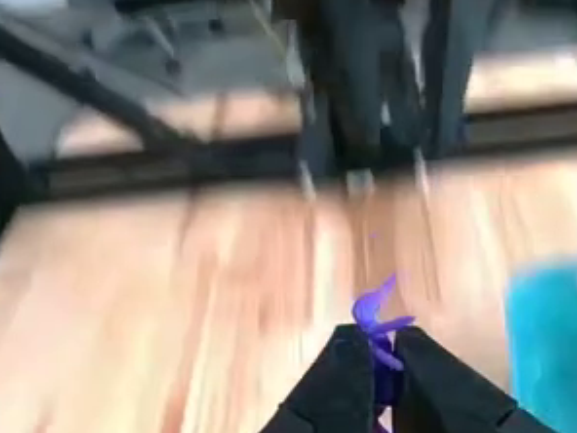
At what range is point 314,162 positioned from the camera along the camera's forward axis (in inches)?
23.46

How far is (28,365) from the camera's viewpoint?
19.69 inches

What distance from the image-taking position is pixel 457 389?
0.076 meters

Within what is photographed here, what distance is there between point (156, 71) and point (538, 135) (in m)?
2.332

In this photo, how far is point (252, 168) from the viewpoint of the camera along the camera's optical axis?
0.613m

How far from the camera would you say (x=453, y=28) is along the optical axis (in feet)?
0.699

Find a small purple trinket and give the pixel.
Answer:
[371,307]

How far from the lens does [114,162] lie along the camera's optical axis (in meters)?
0.671

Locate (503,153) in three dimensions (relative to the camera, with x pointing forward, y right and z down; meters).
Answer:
(0.581, 0.203, -0.059)

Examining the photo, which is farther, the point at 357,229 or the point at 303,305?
the point at 357,229

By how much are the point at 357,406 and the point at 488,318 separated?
1.329 feet

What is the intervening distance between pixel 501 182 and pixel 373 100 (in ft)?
1.238

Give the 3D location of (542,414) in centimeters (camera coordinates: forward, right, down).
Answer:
(38.0, 16.1, 12.5)

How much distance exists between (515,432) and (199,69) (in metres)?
2.695

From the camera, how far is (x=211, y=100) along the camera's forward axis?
2.485ft

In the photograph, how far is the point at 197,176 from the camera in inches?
24.68

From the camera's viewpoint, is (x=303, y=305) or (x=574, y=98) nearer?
(x=303, y=305)

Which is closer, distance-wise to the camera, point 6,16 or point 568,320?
point 568,320
